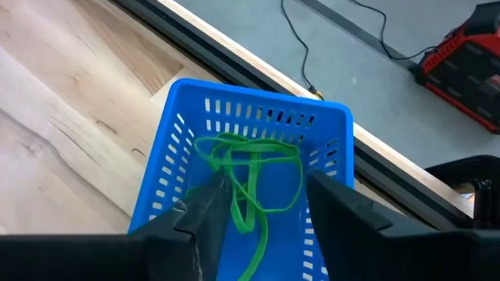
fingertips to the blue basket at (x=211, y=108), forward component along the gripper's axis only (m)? 0.073 meters
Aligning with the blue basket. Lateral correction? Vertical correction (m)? left 0.036 meters, then up 0.013 meters
